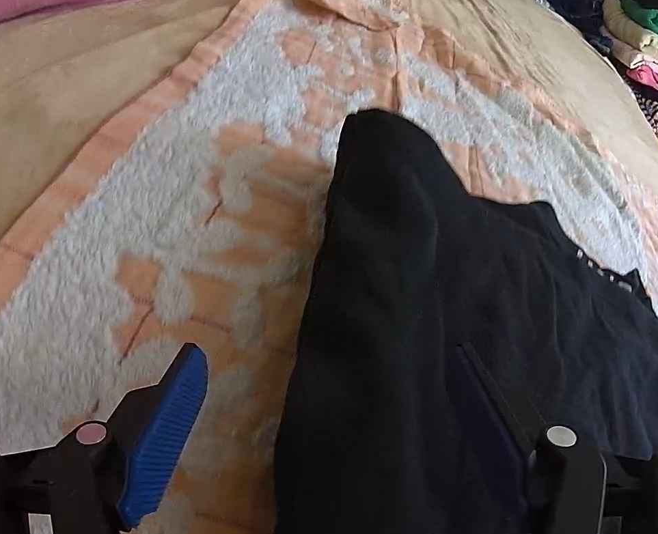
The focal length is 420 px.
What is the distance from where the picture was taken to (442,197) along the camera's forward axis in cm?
19.8

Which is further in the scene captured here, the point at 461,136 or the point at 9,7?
the point at 461,136

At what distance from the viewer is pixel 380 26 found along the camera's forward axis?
381 mm

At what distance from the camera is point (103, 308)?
5.93 inches

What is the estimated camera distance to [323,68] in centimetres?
30.0

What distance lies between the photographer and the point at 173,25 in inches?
10.37

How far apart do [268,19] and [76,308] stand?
0.938ft

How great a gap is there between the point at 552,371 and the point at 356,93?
0.757 ft

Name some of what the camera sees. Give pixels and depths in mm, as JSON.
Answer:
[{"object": "black garment", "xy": [428, 257], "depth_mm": 179}, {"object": "orange-and-white bear-pattern towel", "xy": [85, 290], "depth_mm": 151}]

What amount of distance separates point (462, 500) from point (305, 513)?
5.6 centimetres

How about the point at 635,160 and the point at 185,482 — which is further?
the point at 635,160

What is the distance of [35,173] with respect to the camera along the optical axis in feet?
0.538

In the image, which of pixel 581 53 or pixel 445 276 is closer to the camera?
pixel 445 276

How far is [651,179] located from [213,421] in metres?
0.817

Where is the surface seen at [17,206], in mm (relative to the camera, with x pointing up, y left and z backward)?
(26, 143, -153)

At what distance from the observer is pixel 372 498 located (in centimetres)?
11.8

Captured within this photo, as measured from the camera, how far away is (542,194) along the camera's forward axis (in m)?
0.338

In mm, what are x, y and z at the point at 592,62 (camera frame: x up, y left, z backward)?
(605, -799, -978)
